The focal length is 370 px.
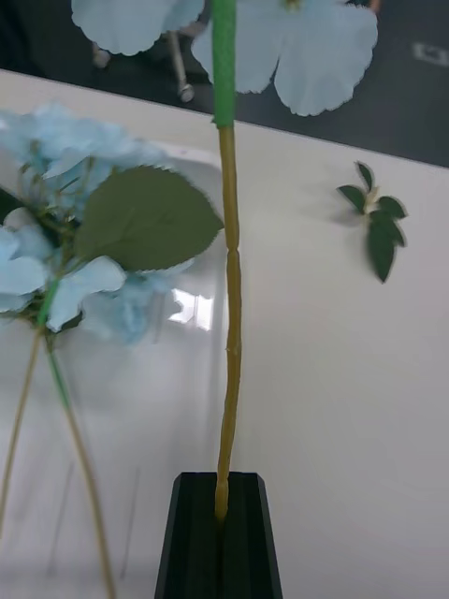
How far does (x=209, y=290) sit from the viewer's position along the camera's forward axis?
14.59 inches

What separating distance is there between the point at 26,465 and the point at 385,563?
0.985ft

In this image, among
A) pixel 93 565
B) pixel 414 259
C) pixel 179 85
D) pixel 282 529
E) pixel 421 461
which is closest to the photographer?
pixel 93 565

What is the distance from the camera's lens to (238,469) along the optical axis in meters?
0.31

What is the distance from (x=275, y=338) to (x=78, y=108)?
376 millimetres

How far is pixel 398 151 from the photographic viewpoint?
1683 mm

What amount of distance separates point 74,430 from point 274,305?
221 millimetres

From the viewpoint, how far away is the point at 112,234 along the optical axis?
0.27 meters

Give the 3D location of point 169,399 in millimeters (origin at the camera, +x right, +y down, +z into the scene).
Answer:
(-45, 86, 316)

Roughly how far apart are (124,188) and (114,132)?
0.05m

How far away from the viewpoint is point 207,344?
344 millimetres

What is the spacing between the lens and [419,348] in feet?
1.30

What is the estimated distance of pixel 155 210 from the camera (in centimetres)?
25.9

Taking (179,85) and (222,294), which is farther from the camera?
(179,85)

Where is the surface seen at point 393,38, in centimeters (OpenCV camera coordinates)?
(97.9, -149.7, 207.8)

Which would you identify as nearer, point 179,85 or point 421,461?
point 421,461

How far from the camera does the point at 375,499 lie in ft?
1.05

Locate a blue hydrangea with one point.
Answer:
[281, 42]
